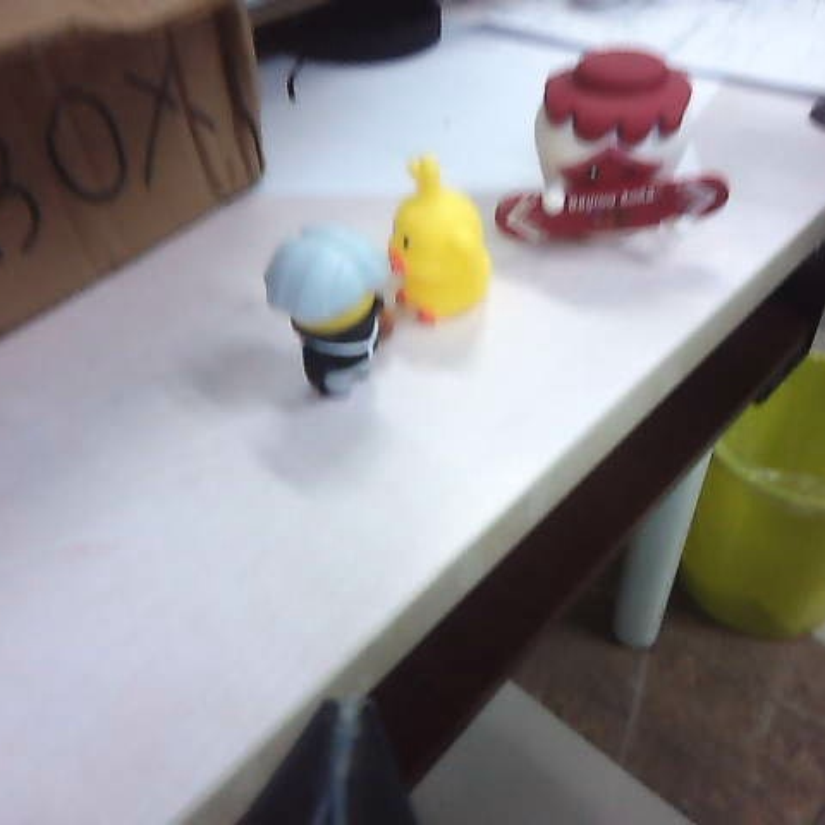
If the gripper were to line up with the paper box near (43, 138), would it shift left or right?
left
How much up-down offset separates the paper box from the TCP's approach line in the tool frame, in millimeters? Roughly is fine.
up 27 mm
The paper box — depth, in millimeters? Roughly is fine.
299 mm
